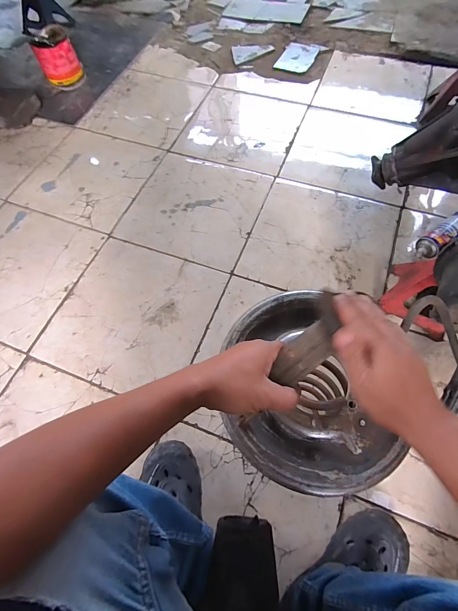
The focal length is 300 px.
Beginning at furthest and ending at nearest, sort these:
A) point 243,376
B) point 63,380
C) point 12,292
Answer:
point 12,292 > point 63,380 > point 243,376

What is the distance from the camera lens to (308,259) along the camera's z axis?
86.6cm

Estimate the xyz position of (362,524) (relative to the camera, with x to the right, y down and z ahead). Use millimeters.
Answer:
(246, 402, 558)

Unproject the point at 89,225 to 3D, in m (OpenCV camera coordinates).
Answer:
(-0.433, -0.248, 0.946)

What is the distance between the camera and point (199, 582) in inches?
18.22

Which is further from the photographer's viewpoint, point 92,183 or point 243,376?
point 92,183

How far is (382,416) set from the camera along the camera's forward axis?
0.934 ft

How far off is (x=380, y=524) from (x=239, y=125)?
4.070 ft

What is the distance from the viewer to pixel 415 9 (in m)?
1.33

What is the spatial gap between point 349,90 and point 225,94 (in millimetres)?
486

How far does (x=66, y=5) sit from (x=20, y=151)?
1054 millimetres

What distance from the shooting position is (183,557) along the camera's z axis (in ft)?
1.47

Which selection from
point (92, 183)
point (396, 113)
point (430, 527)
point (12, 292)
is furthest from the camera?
point (396, 113)

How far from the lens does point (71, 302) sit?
83.0cm

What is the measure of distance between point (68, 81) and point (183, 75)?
1.568 ft

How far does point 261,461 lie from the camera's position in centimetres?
37.6

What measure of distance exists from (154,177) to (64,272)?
1.390 ft

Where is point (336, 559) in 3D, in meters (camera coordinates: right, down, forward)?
(0.189, 0.445, 0.532)

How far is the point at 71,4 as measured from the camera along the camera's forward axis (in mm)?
1562

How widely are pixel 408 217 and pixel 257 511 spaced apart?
2.926 feet

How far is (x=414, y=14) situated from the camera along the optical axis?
1325mm

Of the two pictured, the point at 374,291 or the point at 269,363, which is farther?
the point at 374,291

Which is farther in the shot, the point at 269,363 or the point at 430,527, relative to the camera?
the point at 430,527
